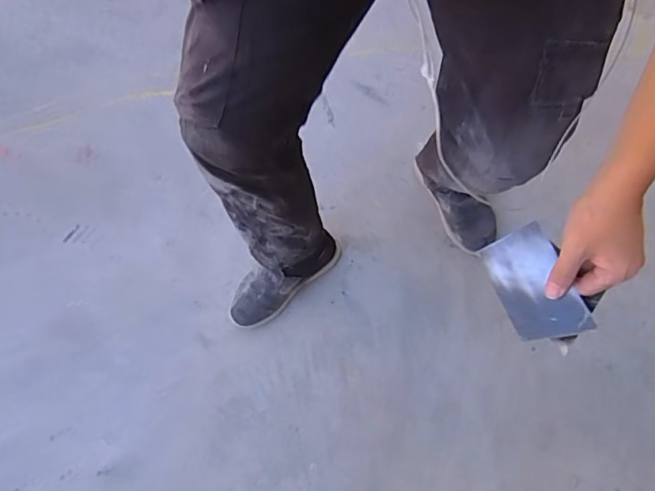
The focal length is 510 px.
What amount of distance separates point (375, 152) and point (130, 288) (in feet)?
2.03

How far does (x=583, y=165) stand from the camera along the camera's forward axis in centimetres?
108.7

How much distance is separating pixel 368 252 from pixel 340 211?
4.46 inches

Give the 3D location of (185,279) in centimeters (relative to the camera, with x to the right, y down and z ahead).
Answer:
(-30.0, 7.1, 106.9)

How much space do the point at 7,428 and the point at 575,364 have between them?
1103 mm

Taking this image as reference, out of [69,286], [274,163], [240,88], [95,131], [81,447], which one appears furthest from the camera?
[95,131]

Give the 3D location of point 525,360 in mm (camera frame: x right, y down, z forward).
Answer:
(382, 222, 973)

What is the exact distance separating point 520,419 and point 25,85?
1.40 meters

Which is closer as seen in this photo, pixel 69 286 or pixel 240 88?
pixel 240 88

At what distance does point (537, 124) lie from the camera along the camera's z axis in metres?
0.61

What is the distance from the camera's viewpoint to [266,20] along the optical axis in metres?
0.57

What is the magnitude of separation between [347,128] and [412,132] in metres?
0.15

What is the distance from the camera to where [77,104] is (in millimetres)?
1280

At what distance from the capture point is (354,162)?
3.812ft

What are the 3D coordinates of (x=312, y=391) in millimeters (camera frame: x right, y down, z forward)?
(-28, 284, 987)

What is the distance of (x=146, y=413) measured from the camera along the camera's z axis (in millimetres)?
976

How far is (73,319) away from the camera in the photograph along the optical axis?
3.492ft

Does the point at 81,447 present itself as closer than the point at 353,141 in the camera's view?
Yes

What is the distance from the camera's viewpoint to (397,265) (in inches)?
42.09

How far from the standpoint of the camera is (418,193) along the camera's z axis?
3.644 feet

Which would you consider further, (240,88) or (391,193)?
(391,193)

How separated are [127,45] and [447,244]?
0.98 metres

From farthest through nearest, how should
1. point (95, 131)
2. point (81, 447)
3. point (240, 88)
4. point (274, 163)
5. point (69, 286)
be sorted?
point (95, 131), point (69, 286), point (81, 447), point (274, 163), point (240, 88)
